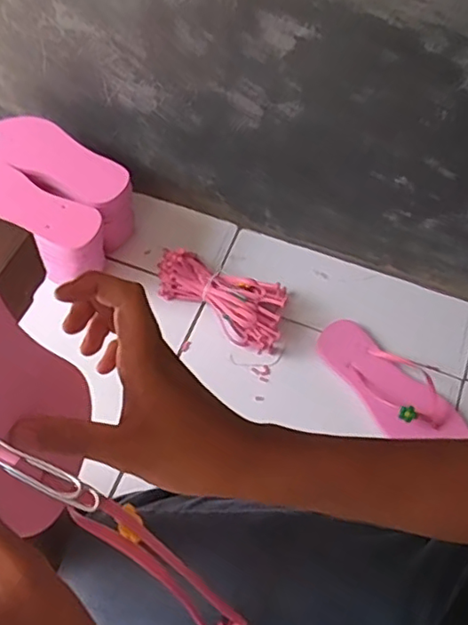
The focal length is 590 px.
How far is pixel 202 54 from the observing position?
708 millimetres

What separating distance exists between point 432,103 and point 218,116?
282 mm

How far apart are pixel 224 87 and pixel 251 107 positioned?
4.3 cm

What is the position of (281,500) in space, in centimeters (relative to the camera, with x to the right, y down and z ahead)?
(2.8, 11.1, 34.8)

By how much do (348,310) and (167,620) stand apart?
0.551 meters

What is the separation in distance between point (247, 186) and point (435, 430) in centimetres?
43.5

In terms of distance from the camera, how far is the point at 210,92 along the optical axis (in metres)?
0.757

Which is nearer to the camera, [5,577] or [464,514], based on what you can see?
[5,577]

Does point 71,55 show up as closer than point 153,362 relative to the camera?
No

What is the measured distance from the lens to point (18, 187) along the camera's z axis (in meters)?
0.824

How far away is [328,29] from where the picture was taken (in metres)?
0.616

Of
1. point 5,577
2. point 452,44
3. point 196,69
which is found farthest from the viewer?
point 196,69

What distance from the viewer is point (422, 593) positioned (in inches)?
17.49

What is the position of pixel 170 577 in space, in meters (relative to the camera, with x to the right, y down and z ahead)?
(-0.042, 0.174, 0.389)

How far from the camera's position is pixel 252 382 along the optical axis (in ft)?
2.777

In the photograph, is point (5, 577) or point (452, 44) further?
point (452, 44)

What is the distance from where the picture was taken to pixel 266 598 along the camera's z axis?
0.428 m

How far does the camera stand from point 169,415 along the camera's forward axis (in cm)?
32.0

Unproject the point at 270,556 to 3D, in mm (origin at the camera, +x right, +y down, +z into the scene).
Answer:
(26, 176, 430)

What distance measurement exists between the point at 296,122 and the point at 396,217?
0.637 feet

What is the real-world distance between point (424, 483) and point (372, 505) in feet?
0.119

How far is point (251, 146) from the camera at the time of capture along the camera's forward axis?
2.650 ft

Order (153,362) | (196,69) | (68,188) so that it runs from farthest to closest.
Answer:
1. (68,188)
2. (196,69)
3. (153,362)
